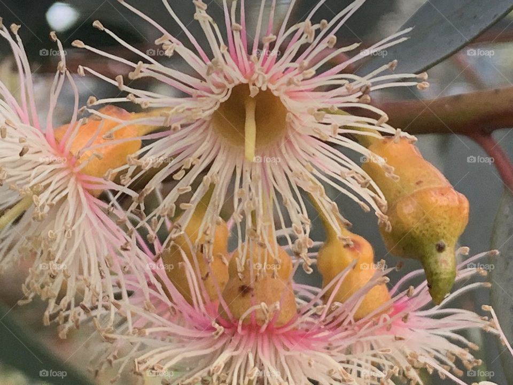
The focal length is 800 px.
**How far does the gum nut capsule at [420, 213] extend at its longest? Tell me briefly.**
2.0 cm, roughly.

**Would you mind estimating how wide the gum nut capsule at [420, 213] is? Tell me briefly.**
1.1 cm, roughly.

**What distance separates the central flower disc from the camera? Answer in a sentence.**
The central flower disc sits about 10.1 cm away.

**distance camera the gum nut capsule at [420, 213]
Tell me briefly.**
Roughly 9.7 cm from the viewpoint.

**From the gum nut capsule at [420, 213], how far is the central flower disc at [251, 120]? Tell me briefly.**
About 2.4 cm.

